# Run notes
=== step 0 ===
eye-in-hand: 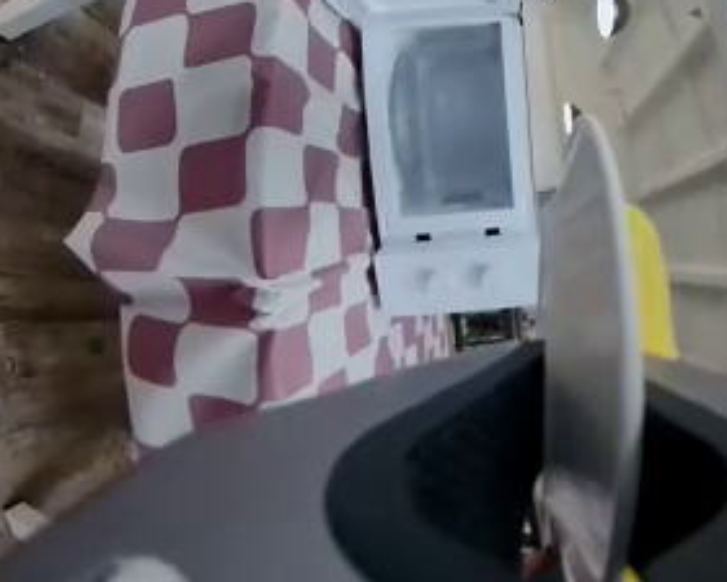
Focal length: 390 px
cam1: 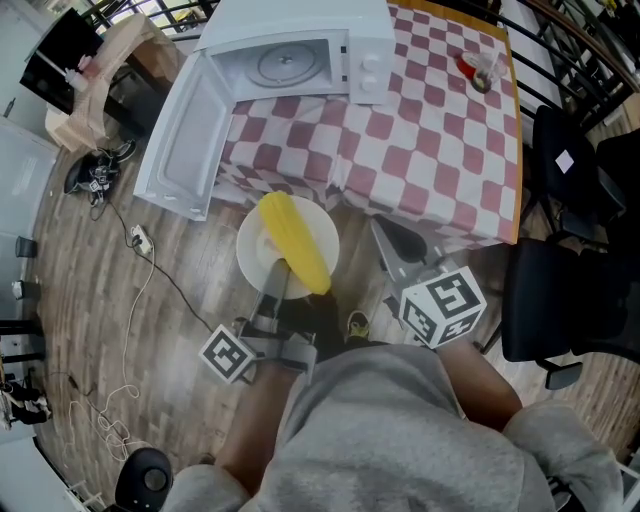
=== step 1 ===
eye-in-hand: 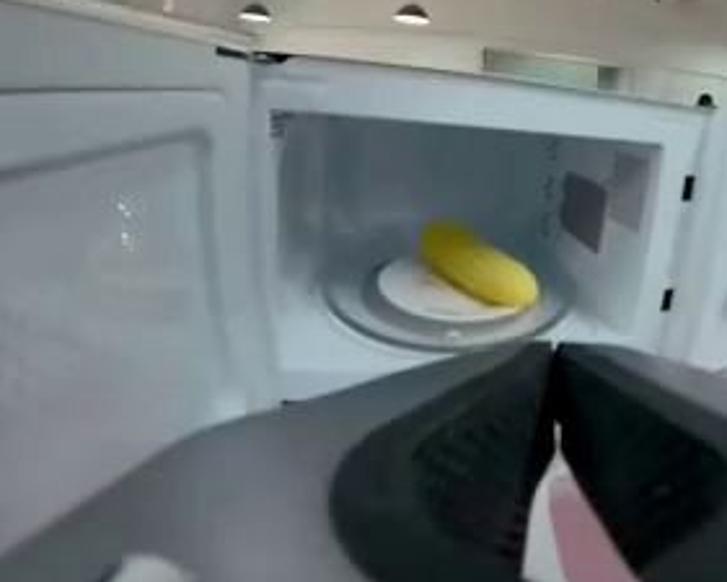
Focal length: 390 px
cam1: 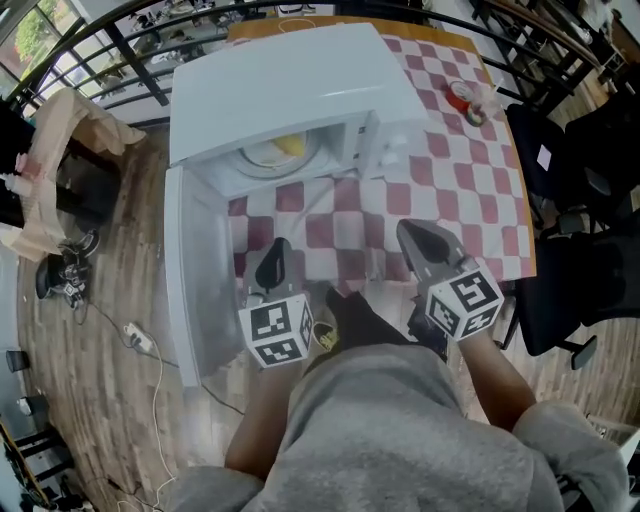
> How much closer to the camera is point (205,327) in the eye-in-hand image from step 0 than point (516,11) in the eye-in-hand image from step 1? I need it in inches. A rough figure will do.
148 inches
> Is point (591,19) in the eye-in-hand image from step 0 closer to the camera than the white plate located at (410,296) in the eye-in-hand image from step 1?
no
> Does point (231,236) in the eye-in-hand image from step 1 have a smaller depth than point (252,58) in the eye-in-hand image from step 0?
yes
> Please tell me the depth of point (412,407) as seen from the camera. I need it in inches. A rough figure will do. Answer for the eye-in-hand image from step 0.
3 inches
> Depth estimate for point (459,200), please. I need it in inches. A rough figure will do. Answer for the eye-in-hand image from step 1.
20 inches
